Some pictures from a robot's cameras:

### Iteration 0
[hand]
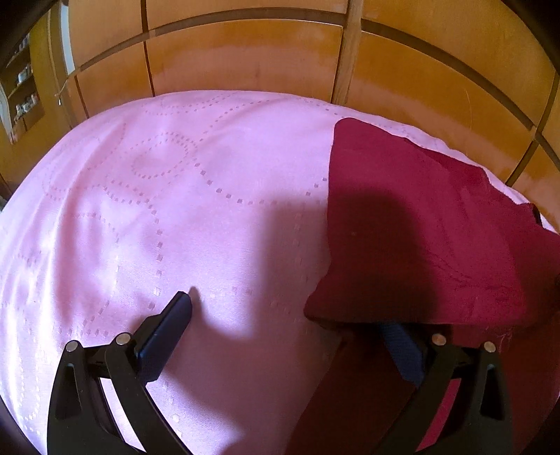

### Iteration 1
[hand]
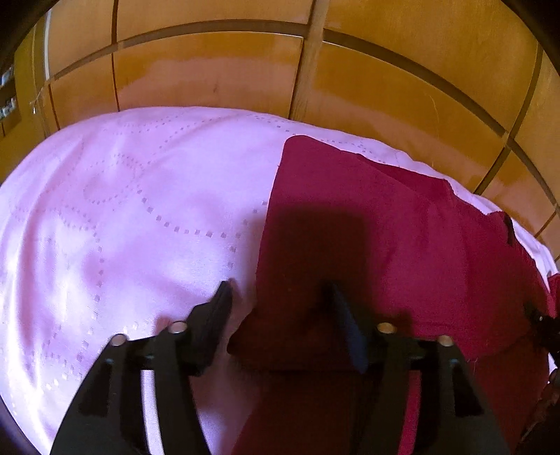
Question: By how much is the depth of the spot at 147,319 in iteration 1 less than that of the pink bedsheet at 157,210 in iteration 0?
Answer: 1.9 in.

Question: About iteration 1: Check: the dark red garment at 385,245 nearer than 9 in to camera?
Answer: Yep.

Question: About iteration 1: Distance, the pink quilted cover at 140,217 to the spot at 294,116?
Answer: 11.2 in.

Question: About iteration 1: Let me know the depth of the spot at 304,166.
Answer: 6.4 in.

